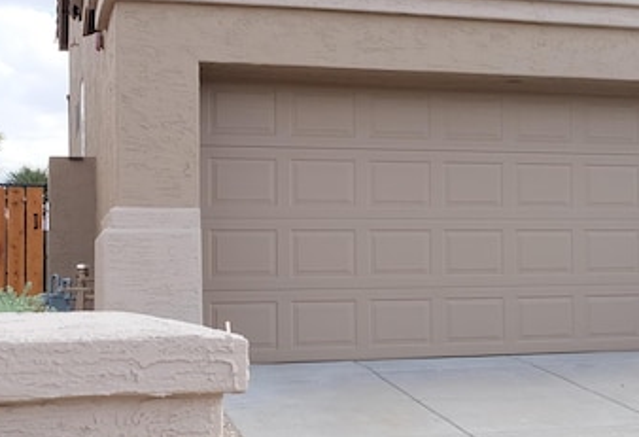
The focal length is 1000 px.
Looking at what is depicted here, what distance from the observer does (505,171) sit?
403 inches

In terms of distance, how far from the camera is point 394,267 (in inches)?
390

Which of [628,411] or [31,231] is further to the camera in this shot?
[31,231]

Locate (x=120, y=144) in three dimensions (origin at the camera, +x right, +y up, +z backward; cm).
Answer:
(-173, 64, -883)

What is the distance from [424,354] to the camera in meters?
9.96

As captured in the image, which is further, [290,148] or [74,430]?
[290,148]

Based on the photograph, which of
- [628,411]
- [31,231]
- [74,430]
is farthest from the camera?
[31,231]

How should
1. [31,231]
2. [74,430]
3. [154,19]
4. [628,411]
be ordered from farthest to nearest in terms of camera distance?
[31,231], [154,19], [628,411], [74,430]

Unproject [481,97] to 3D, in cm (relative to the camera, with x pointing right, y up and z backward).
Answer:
(165, 123, -1022)

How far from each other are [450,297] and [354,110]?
210 cm

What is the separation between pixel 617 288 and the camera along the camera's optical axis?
10.4 metres

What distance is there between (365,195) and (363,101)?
36.9 inches

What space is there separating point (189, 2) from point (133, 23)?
1.76 ft

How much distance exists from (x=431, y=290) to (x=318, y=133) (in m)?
1.92

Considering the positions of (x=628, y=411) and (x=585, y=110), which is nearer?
(x=628, y=411)

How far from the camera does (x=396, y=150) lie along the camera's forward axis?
998 cm

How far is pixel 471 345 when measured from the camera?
10063 mm

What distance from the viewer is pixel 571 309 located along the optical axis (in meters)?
10.3

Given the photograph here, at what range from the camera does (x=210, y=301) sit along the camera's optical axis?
9518mm

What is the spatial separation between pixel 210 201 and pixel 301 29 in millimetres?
1810

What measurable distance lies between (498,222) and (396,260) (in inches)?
45.3

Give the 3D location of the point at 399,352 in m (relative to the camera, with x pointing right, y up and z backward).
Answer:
(0.80, -1.33, -9.89)

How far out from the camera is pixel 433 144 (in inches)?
396
